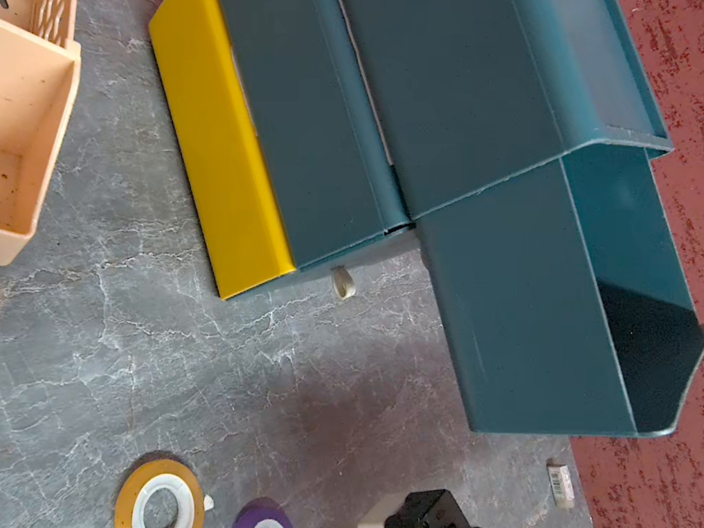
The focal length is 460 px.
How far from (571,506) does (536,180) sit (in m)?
0.57

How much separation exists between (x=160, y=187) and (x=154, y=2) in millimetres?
152

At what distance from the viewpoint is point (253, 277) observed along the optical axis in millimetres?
289

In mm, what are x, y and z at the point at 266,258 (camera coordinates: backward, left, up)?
(-279, 52, 3)

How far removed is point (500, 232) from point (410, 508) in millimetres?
137

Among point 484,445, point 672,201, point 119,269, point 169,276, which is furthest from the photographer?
point 672,201

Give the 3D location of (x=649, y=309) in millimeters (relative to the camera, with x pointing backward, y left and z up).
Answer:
(-353, -177, -29)

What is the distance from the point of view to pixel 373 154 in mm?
234

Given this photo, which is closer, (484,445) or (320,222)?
(320,222)

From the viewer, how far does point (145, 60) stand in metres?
0.33

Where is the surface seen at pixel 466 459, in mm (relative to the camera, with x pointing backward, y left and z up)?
(-519, -110, -190)

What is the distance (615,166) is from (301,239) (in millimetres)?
211

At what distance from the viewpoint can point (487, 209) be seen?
0.698ft

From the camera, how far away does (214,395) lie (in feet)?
0.97

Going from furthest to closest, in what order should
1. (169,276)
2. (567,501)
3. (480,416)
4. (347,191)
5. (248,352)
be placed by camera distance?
(567,501) → (248,352) → (169,276) → (347,191) → (480,416)

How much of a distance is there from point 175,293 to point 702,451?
721 mm

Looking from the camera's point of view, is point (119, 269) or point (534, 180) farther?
point (119, 269)

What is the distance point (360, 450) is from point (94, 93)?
327 mm

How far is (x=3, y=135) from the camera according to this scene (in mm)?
206

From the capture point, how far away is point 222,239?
0.30m

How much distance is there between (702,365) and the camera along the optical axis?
724mm

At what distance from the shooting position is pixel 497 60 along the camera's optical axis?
0.664 ft

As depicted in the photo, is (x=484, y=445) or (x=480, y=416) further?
(x=484, y=445)
